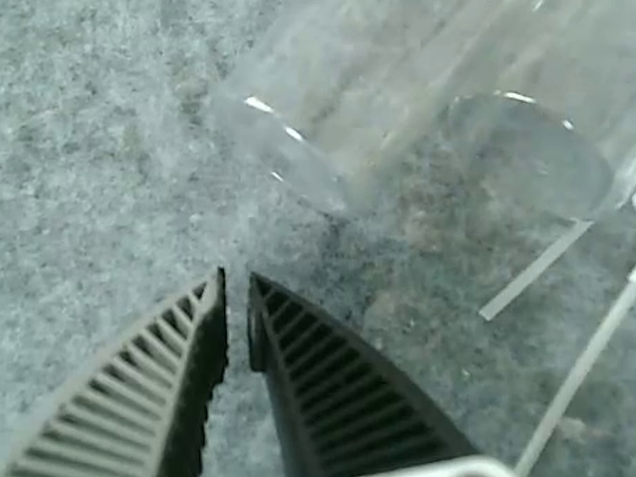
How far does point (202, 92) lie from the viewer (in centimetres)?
15.6

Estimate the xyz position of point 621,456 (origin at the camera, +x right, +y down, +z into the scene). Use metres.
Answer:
(0.066, 0.048, 0.142)

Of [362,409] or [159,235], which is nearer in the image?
[362,409]

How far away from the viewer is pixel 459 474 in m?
0.077

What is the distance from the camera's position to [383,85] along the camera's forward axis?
0.488 feet

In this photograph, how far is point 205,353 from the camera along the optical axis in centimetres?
11.1

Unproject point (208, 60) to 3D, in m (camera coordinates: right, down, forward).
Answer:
(-0.028, -0.045, 0.157)

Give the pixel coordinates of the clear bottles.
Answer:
(409, 50)

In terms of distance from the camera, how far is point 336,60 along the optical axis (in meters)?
0.150

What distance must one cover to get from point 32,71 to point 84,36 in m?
0.016

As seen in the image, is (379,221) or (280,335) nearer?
(280,335)

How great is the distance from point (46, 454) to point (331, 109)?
0.095m

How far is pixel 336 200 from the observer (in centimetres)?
14.7

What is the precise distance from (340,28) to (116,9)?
60mm

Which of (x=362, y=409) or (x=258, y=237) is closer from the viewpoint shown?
(x=362, y=409)

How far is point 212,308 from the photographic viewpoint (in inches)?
4.66

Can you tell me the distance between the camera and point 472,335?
14.6 cm
